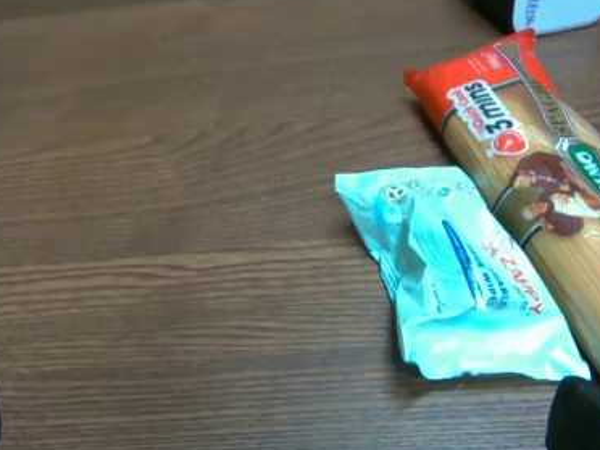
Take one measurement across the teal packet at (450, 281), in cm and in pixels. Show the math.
True span ≈ 6.8 cm
Edges: (395, 308), (520, 248)
Span in the image = √((520 - 395)² + (308 - 248)²) = 139 px
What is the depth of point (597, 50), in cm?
42.4
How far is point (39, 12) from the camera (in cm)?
62.9
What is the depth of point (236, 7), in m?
0.552
